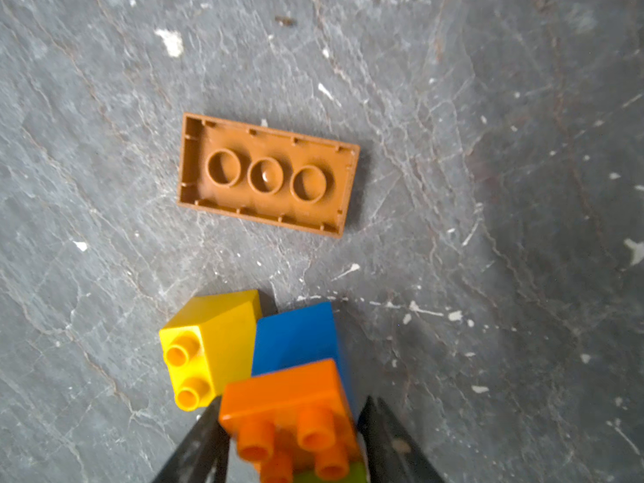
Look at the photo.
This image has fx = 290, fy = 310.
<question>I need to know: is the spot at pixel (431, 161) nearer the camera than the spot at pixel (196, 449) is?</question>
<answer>no</answer>
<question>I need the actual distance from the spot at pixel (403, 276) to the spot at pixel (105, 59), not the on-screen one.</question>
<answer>15 centimetres</answer>
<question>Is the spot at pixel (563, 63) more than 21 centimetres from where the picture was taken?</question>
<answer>no</answer>
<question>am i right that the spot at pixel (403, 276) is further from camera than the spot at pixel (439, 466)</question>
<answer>no</answer>
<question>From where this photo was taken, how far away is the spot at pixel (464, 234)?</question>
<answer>12 centimetres</answer>
